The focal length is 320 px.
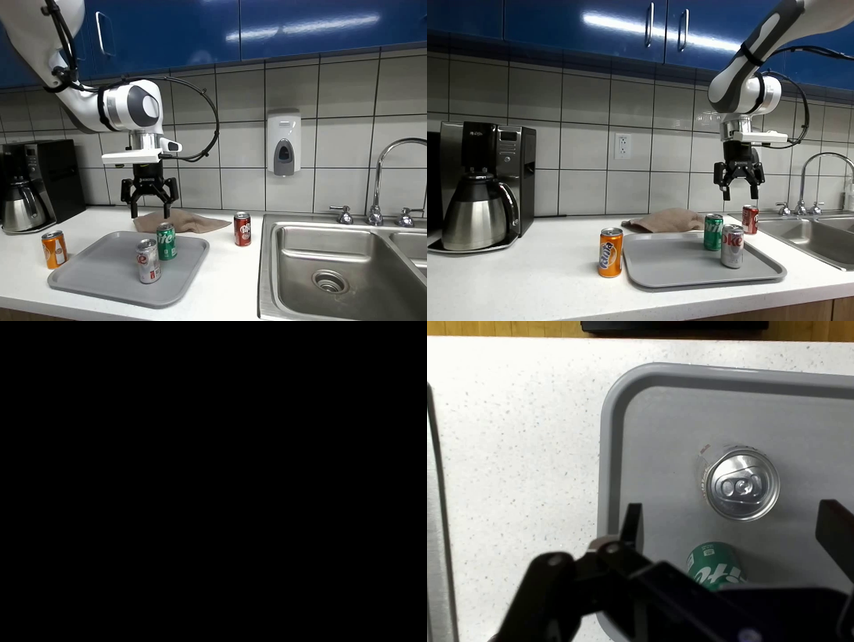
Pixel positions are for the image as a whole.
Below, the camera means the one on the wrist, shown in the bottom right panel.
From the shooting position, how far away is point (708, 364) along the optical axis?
317 mm

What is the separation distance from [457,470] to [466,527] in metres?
0.063

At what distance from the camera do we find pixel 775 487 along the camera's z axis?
0.226 metres

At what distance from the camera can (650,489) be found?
1.124ft

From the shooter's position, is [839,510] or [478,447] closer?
[839,510]

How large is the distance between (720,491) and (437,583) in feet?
1.114

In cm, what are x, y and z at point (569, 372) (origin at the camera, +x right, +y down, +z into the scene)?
(-7.1, -11.0, 33.4)

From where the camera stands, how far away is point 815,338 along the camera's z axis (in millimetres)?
1072

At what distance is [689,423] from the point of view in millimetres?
327

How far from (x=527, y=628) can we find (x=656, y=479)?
26.5 centimetres

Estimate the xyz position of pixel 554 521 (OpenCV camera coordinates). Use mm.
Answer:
(-92, 43, 362)

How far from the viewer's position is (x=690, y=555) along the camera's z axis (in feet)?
1.118

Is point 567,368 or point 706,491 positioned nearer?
point 706,491

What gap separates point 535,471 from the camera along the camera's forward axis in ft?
1.164

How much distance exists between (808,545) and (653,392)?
0.754 ft

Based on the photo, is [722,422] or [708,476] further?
[722,422]

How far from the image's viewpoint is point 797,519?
331mm
